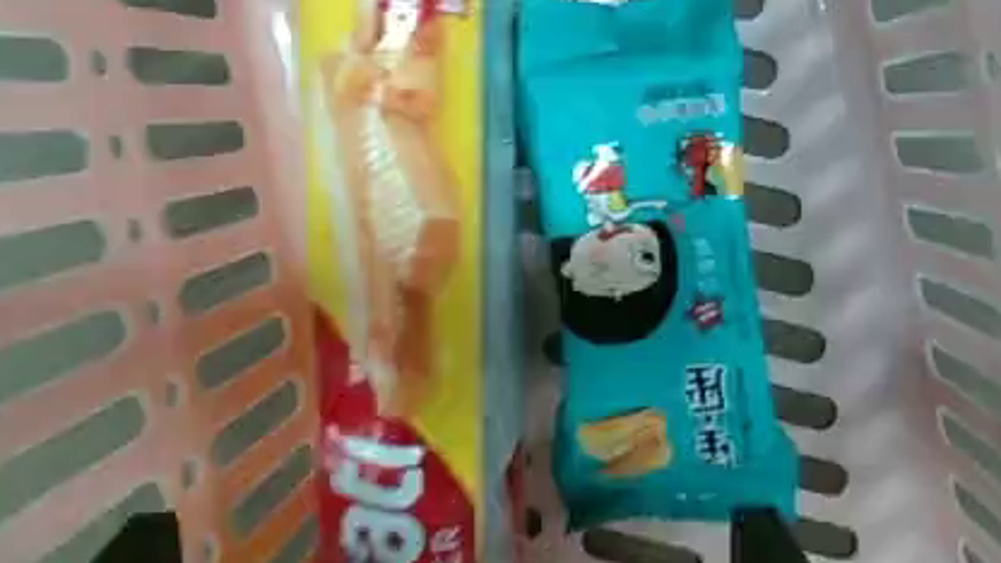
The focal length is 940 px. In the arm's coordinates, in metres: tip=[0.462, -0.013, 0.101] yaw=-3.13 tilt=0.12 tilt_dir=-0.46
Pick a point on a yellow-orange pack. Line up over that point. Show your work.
Yellow-orange pack: at (395, 258)
Where the gripper would land: (467, 509)
Error right in the image: about -0.010 m
Error up in the image: about 0.044 m
Image right, in the arm's axes = (cos(yaw), sin(yaw)) = (cos(-3.13), sin(-3.13)) = (-1.000, -0.012)
Image up, in the arm's axes = (-sin(yaw), cos(yaw)) = (0.012, -1.000)
Move = error right * image right + error up * image up = -0.010 * (-1.000, -0.012) + 0.044 * (0.012, -1.000) = (0.011, -0.044) m
New position = tip + move = (0.462, -0.013) + (0.011, -0.044) = (0.473, -0.057) m
Distance to move = sqrt(0.011^2 + (-0.044)^2) = 0.045 m
Lined up to begin with (within 0.02 m)? 0.045 >= 0.02, so no
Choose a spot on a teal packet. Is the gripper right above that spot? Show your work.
Teal packet: at (660, 258)
Where the gripper would land: (467, 509)
Error right in the image: about 0.035 m
Error up in the image: about 0.036 m
Image right, in the arm's axes = (cos(yaw), sin(yaw)) = (cos(-3.13), sin(-3.13)) = (-1.000, -0.012)
Image up, in the arm's axes = (-sin(yaw), cos(yaw)) = (0.012, -1.000)
Move = error right * image right + error up * image up = 0.035 * (-1.000, -0.012) + 0.036 * (0.012, -1.000) = (-0.035, -0.036) m
New position = tip + move = (0.462, -0.013) + (-0.035, -0.036) = (0.427, -0.049) m
Distance to move = sqrt((-0.035)^2 + (-0.036)^2) = 0.050 m
Lined up (within 0.02 m)? 0.050 >= 0.02, so no
